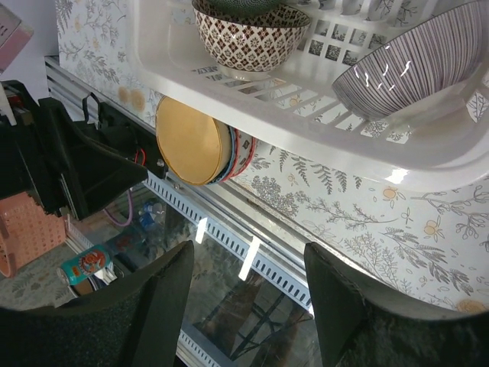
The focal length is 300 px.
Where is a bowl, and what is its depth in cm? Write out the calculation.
Pixel: (247, 46)
Opposite edges: (201, 39), (298, 44)
Size in pixels = sqrt((298 - 201)**2 + (44 - 39)**2) = 97 px
Actual size ~ 9.2 cm
Depth = focal length * actual size / size in pixels = 300 * 9.2 / 97 = 28.5 cm
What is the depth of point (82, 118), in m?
0.653
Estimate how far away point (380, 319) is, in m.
0.062
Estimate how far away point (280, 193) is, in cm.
43.1
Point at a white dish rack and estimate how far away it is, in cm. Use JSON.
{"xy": [448, 160], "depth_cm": 17.8}
